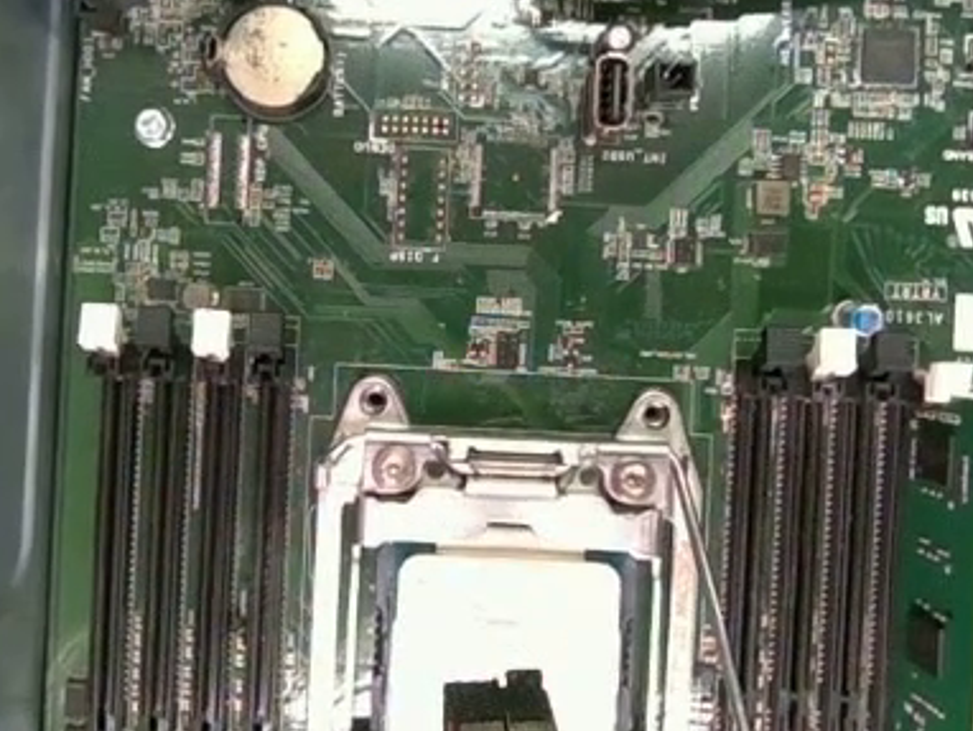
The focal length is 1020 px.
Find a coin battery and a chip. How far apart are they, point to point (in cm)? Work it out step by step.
Coin battery: at (273, 54), depth ≈ 19.5 cm
Chip: at (513, 612), depth ≈ 19.2 cm
Difference in the image plane ≈ 11.6 cm
Depth difference = 19.5 − 19.2 = 0.3 cm
Total distance = √(difference in the image plane² + depth difference²) = √(11.6² + 0.3²) = 11.6 cm
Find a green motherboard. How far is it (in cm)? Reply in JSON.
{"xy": [523, 199], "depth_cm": 20.2}
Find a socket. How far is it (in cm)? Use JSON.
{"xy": [360, 426], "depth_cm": 19.9}
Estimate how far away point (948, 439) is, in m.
0.181
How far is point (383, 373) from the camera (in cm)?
20.1
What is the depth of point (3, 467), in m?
0.183
